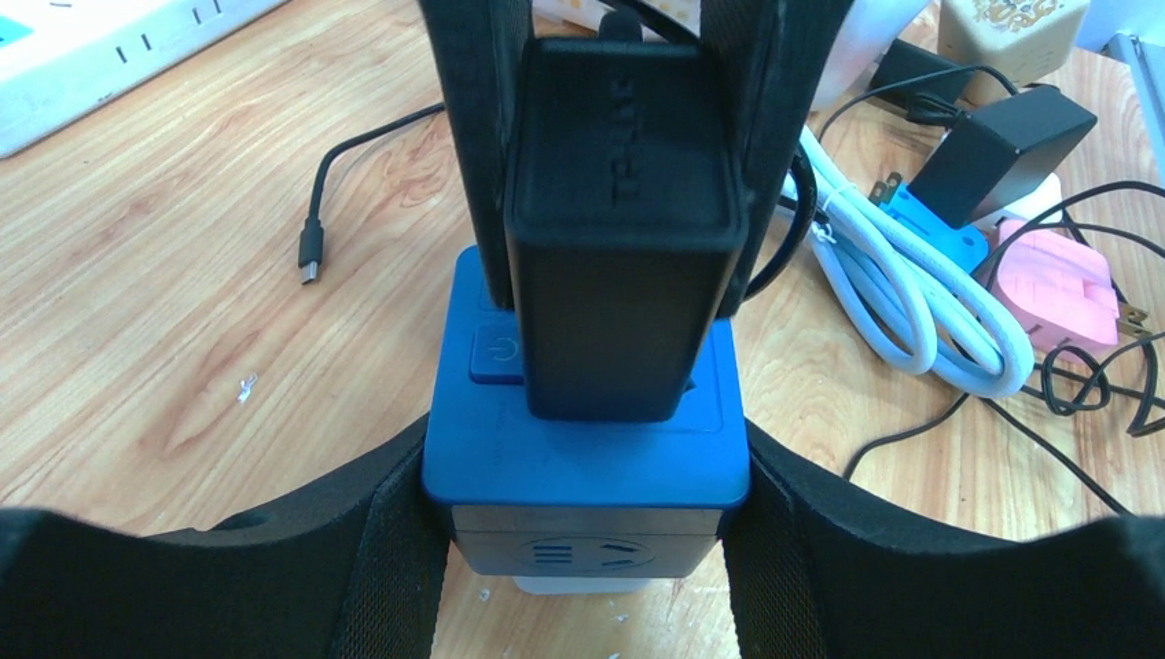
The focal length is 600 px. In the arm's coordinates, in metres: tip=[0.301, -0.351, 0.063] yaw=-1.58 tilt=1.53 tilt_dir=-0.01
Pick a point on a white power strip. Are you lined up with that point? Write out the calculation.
White power strip: at (83, 47)
Where the gripper would land if lowered vertically: (590, 409)
Offset right in the image ≈ -0.210 m
Offset up in the image ≈ 0.160 m
Image right, in the arm's axes = (cos(yaw), sin(yaw)) = (cos(-1.58), sin(-1.58)) = (-0.009, -1.000)
Image up, in the arm's axes = (-sin(yaw), cos(yaw)) = (1.000, -0.009)
Move = offset right * image right + offset up * image up = -0.210 * (-0.009, -1.000) + 0.160 * (1.000, -0.009) = (0.162, 0.209) m
New position = tip + move = (0.301, -0.351) + (0.162, 0.209) = (0.463, -0.142) m
Distance to move = sqrt(0.162^2 + 0.209^2) = 0.264 m
Lined up (within 0.02 m)? 0.264 >= 0.02, so no
